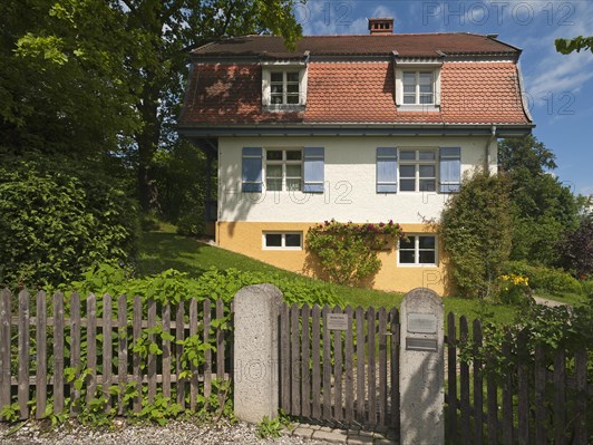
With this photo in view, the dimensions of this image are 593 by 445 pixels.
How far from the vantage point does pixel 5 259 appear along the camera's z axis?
474cm

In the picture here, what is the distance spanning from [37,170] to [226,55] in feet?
30.5

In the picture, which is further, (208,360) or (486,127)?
(486,127)

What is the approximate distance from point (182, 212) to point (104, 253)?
50.6ft

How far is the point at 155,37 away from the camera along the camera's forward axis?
853 cm

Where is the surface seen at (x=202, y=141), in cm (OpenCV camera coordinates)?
(-336, -291, 1219)

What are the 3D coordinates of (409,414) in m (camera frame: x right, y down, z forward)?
(1.03, 1.74, 3.02)

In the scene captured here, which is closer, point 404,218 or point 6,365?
point 6,365

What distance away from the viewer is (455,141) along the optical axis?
1105 centimetres

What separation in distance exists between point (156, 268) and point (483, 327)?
7663mm

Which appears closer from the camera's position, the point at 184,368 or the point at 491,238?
the point at 184,368

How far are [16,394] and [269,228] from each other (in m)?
8.28

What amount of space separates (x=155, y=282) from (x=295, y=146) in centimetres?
865

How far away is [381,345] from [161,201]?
65.3 feet

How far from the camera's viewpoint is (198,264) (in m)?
9.85

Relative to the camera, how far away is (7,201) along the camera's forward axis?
4.67m

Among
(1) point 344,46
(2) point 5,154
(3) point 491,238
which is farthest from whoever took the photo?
(1) point 344,46

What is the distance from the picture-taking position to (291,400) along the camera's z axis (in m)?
3.54

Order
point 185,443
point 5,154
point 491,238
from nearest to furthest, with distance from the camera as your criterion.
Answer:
1. point 185,443
2. point 5,154
3. point 491,238

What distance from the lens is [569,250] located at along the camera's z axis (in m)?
16.3

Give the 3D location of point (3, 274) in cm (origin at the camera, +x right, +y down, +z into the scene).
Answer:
(-398, 71, 474)

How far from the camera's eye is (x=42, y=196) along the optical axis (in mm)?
4767

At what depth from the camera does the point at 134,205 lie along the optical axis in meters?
5.64
